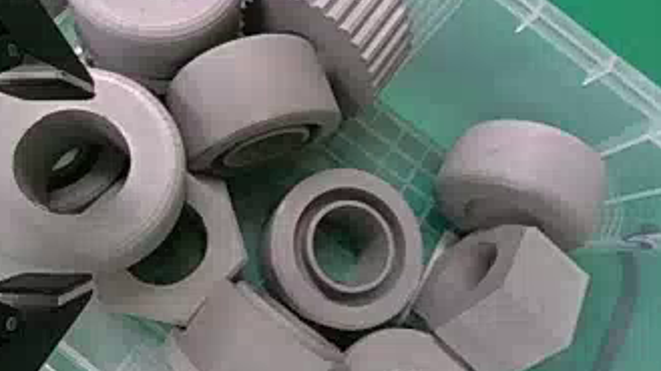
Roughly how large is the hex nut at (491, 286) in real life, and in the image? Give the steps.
Actual size ≈ 9.1 cm
Edge pixels: (451, 249), (560, 350)
Size in the image = √((560 − 451)² + (350 − 249)²) = 149 px
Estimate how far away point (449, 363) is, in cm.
26.2
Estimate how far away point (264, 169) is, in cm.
32.3
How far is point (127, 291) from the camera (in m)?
0.232
